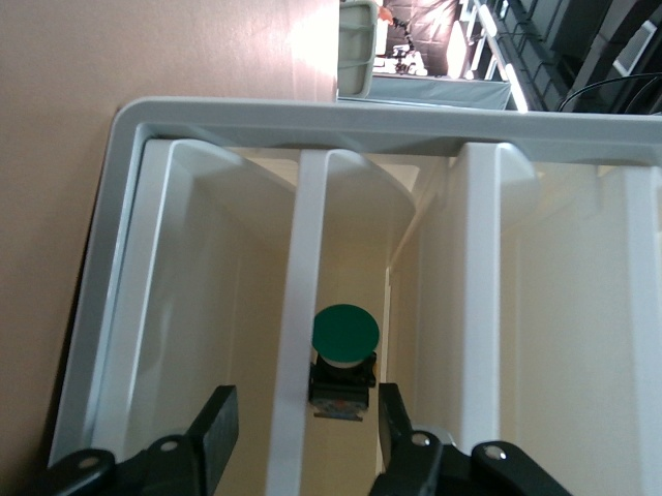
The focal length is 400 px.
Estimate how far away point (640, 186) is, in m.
0.162
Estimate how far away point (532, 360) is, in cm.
20.2
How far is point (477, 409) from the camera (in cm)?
13.4
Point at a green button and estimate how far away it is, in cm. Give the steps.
Location: (345, 331)
Endpoints: (345, 304), (345, 362)
Apparent size = 362 - 304 = 58 px
True size ≈ 3.1 cm
Distance from the camera = focal length * true size / apparent size = 400 * 3.1 / 58 = 21.4 cm
